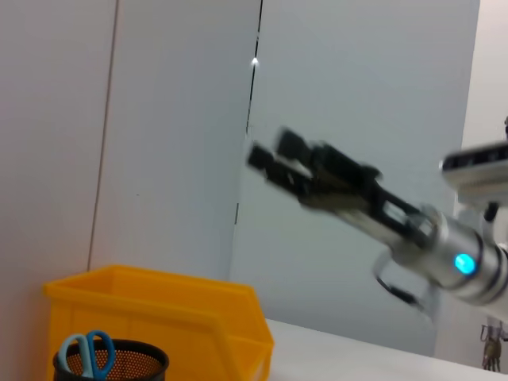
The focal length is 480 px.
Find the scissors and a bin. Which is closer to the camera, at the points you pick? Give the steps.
Scissors: pixel (85, 341), depth ≈ 36.4 cm
Bin: pixel (209, 323), depth ≈ 43.7 cm
Depths: 36.4 < 43.7
Answer: scissors
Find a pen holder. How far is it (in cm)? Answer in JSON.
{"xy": [140, 361], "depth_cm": 39.4}
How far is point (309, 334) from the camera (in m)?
0.811
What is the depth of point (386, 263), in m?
0.878
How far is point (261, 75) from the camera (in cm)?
91.5
